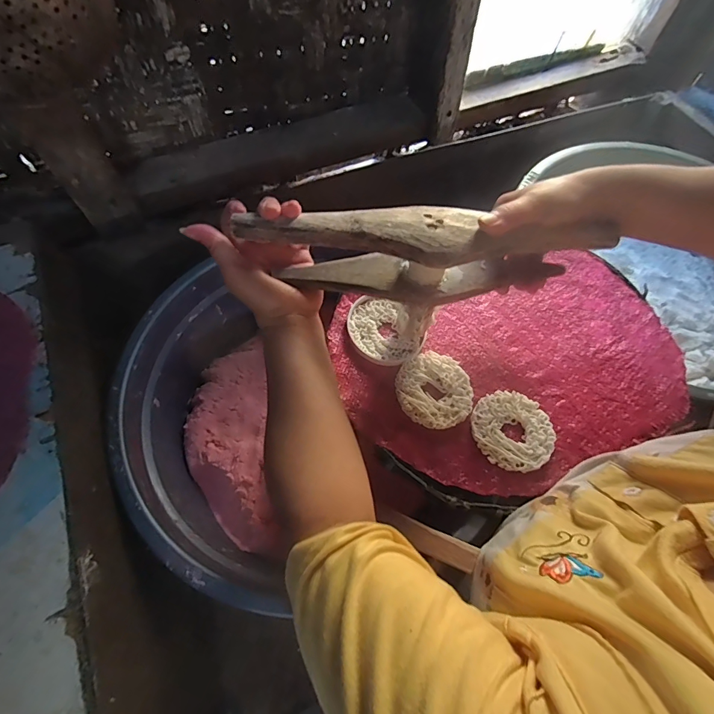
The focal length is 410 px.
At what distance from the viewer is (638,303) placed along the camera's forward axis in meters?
0.464

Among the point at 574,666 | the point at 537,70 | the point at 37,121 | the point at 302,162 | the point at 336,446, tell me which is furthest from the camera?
the point at 537,70

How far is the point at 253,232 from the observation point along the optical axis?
1.064 ft

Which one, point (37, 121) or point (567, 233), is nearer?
point (567, 233)

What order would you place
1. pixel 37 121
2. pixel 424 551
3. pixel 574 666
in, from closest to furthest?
1. pixel 574 666
2. pixel 424 551
3. pixel 37 121

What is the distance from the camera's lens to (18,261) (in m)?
0.399

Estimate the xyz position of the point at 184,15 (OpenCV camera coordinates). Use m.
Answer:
(-0.214, -0.424, 0.505)

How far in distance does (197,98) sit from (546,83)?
588 mm

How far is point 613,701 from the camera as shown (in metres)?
0.148

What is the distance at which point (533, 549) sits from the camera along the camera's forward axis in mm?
274

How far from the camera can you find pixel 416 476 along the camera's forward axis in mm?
378

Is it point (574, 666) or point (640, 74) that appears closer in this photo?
point (574, 666)

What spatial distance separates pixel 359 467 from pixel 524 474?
6.76 inches

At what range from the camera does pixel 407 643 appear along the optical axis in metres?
0.194

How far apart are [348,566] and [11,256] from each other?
0.433 metres

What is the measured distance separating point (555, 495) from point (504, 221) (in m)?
0.225

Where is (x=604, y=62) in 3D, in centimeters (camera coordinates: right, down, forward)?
(45.2, -53.7, 74.2)

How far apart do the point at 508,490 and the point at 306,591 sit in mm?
213

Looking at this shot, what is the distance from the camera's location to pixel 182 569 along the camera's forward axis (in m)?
0.344

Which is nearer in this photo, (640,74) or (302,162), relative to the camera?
(302,162)

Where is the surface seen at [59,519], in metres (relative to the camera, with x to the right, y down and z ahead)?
(-0.219, 0.120, 0.299)

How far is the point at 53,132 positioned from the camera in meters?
0.422

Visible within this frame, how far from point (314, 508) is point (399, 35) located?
0.679 metres
